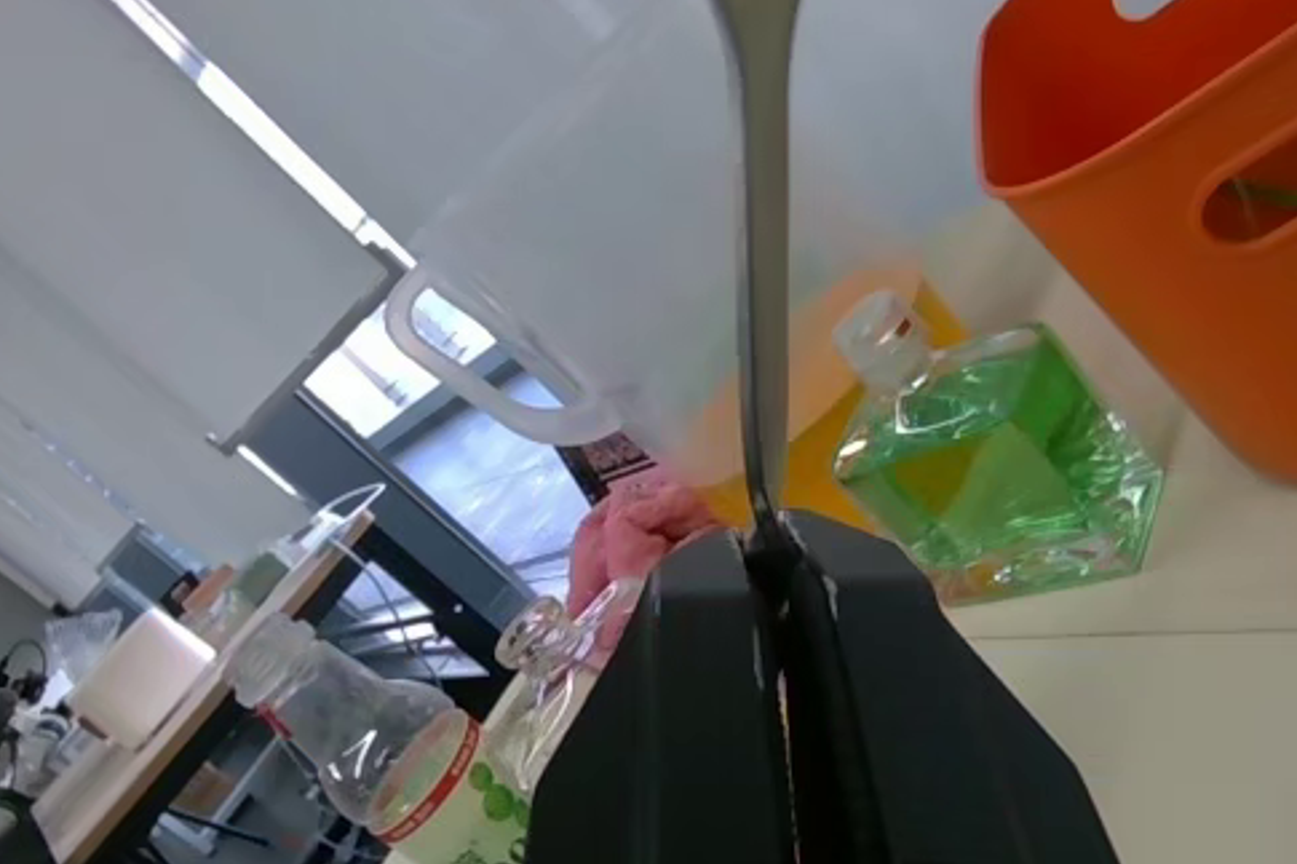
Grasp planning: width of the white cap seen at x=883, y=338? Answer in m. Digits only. 0.029
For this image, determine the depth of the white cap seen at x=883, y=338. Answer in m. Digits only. 0.394
